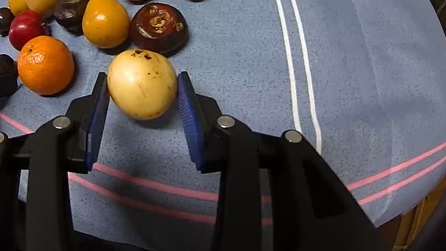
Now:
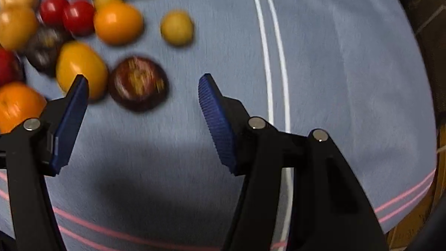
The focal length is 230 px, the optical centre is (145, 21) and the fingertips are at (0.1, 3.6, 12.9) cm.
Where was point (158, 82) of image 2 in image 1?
[177, 24]
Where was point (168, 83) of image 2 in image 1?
[186, 26]
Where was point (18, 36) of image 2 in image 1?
out of view
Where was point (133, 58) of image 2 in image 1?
[152, 4]
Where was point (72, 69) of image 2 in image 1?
[97, 19]
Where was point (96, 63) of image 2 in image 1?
[118, 10]
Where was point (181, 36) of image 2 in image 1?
out of view
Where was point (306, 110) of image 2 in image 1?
[324, 52]
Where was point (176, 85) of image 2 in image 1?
[195, 29]
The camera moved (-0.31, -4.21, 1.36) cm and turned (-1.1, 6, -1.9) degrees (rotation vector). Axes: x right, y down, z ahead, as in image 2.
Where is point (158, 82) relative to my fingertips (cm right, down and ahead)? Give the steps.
Same point in image 1: (177, 24)
Lens distortion: small
Without the rotation = (177, 24) rotated by (1.1, -6, 1.9) degrees = (153, 20)
Parallax in y = 20 − 82 = -62 px
Pixels from centre = 20 − 21 = -1 px
Depth = (focal length × move down − pixels from centre × move ahead) ÷ parallax = (230 × (-4.21) − (-1) × 1.36) ÷ (-62) = (-968.3 − (-1.36)) ÷ (-62) = -966.94 ÷ (-62) = 15.6 cm
Right of the camera ≈ 1.0 cm
Down from the camera ≈ 4.3 cm
From the fingertips = (right, down, depth) − fingertips = (1.0, 4.3, 15.6) − (0.1, 3.6, 12.9) = (0.9, 0.7, 2.7) cm
Would closing now pinch that exact spot? no
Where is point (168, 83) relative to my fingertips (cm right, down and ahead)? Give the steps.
Same point in image 1: (186, 26)
Lens distortion: small
Without the rotation = (186, 26) rotated by (1.1, -6, 1.9) degrees = (161, 22)
Parallax in y = 22 − 83 = -61 px
Pixels from centre = 22 − 21 = 1 px
Depth = (focal length × move down − pixels from centre × move ahead) ÷ parallax = (230 × (-4.21) − 1 × 1.36) ÷ (-61) = (-968.3 − 1.36) ÷ (-61) = -969.66 ÷ (-61) = 15.9 cm
Right of the camera = (x − centre x) × depth ÷ focal length = (168 − 145) × 15.9 ÷ 230 = 1.6 cm
Down from the camera = (y − centre y) × depth ÷ focal length = (83 − 21) × 15.9 ÷ 230 = 4.3 cm
From the fingertips = (right, down, depth) − fingertips = (1.6, 4.3, 15.9) − (0.1, 3.6, 12.9) = (1.5, 0.7, 3.0) cm
Would closing now pinch that exact spot? no
